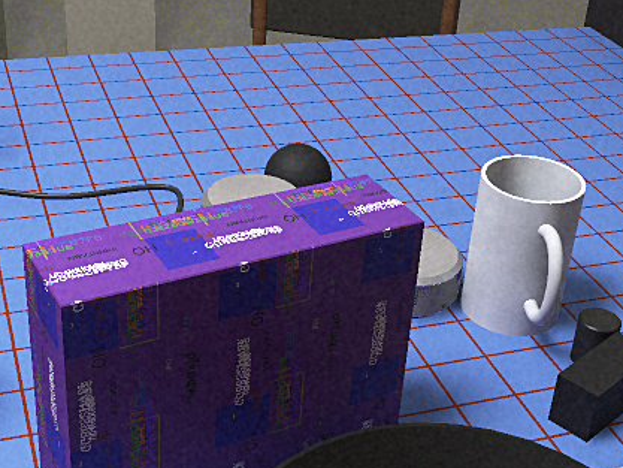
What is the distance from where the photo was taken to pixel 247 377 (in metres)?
0.580

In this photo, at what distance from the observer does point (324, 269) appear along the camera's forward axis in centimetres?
57.0

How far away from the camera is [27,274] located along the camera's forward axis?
547 millimetres

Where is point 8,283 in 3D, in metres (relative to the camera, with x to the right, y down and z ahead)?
(-0.220, 0.036, 0.792)

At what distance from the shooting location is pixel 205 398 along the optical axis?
57.2 centimetres

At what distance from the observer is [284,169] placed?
877mm

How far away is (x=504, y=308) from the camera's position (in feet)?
2.508

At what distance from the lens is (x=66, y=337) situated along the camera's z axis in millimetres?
509

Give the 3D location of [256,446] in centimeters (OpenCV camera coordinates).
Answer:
(-3.1, 11.9, 60.9)

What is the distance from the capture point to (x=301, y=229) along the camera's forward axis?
0.573 metres

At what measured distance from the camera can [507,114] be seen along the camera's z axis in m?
1.118

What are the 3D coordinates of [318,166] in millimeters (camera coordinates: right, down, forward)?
(6, -55, 882)
